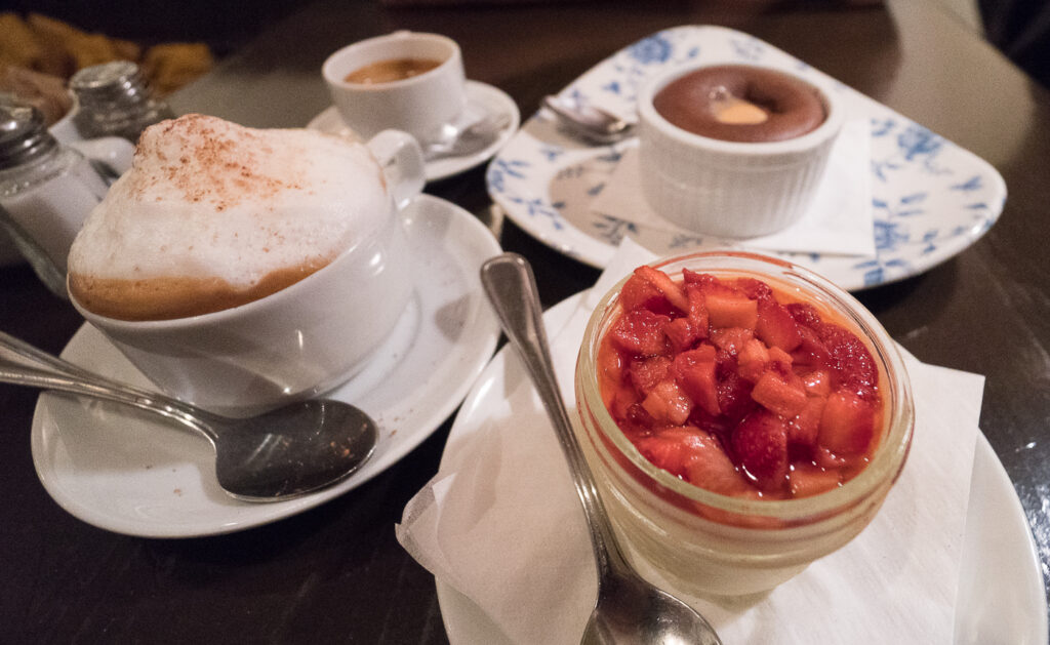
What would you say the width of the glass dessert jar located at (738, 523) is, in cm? Around 7.8 cm, I'd say.
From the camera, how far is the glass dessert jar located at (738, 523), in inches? About 5.7 in from the camera.
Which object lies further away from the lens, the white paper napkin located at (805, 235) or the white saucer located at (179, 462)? Probably the white paper napkin.
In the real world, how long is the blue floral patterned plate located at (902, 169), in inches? close to 9.1 in
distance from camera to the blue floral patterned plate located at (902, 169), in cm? About 31.5 cm from the camera.
